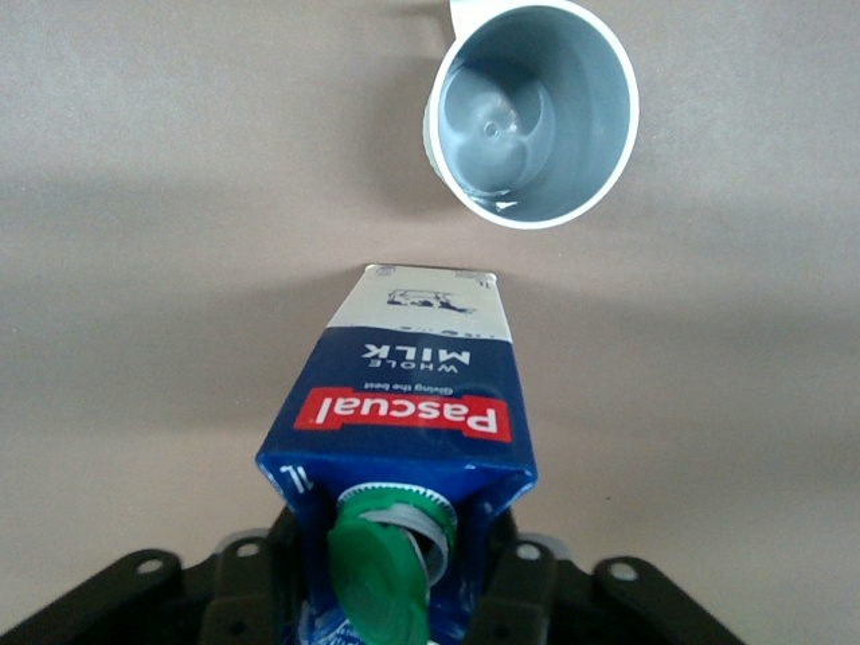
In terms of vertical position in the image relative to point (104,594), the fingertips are further up.
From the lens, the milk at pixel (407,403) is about 14.3 centimeters away.
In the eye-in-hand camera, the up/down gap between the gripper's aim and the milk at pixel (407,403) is 4.3 centimeters up.
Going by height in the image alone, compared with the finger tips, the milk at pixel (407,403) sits higher.
